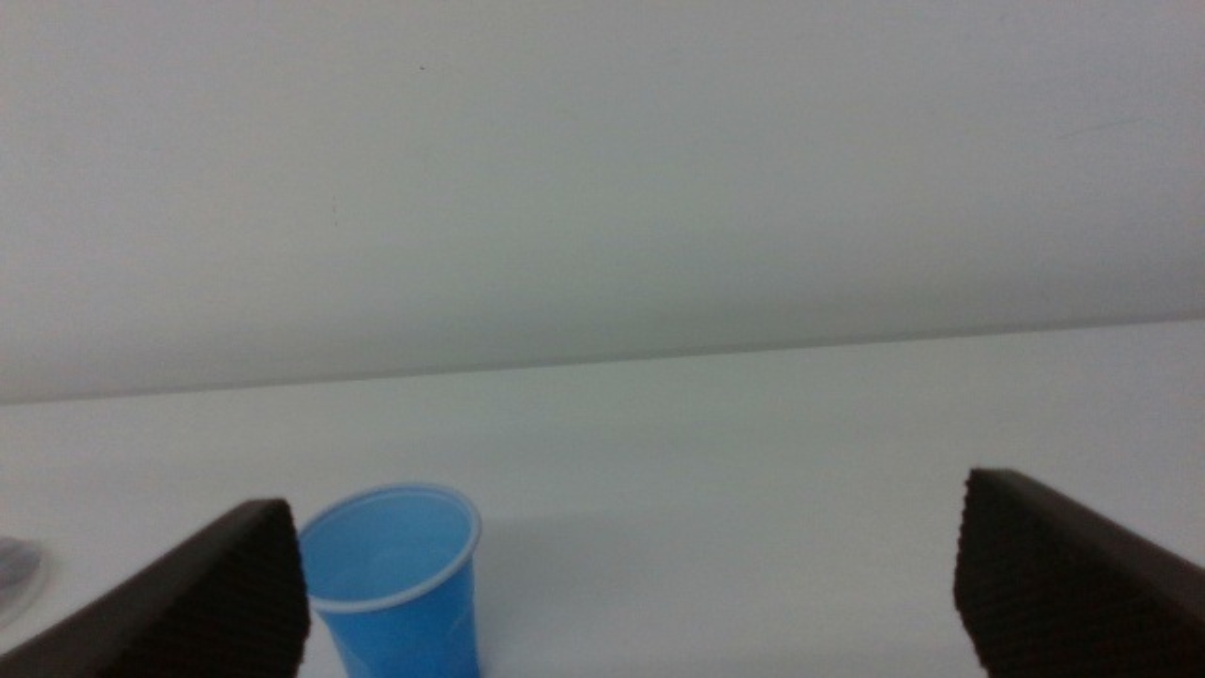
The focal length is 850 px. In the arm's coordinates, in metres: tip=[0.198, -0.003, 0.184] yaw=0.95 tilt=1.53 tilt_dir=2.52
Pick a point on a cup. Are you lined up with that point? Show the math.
Cup: at (390, 539)
Where the gripper would land if lowered straight down: below the picture
Offset right in the picture ~ -0.103 m
Offset up in the picture ~ 0.201 m
Picture right, in the arm's axes = (cos(yaw), sin(yaw)) = (cos(0.95), sin(0.95)) = (0.582, 0.813)
Picture up, in the arm's axes = (-sin(yaw), cos(yaw)) = (-0.813, 0.582)
Move = offset right * picture right + offset up * picture up = -0.103 * (0.582, 0.813) + 0.201 * (-0.813, 0.582) = (-0.223, 0.033) m
New position = tip + move = (0.198, -0.003) + (-0.223, 0.033) = (-0.025, 0.030) m
Distance to move = sqrt((-0.223)**2 + 0.033**2) = 0.225 m
Lined up (within 0.02 m)? 0.225 >= 0.02, so no
